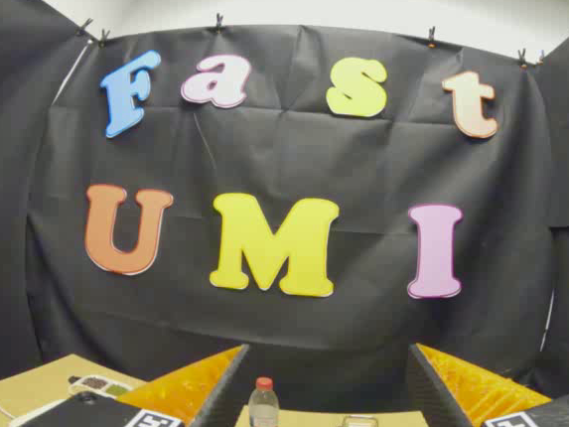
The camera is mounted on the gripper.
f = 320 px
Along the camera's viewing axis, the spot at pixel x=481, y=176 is 32 in out.
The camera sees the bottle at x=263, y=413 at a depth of 20 in.
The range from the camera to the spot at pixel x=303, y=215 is 35 in.
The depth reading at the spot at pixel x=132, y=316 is 35 in.
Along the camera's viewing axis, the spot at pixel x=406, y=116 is 36 in out.
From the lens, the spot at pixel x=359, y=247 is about 34 in away.
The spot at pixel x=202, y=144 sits 38 in from the camera.
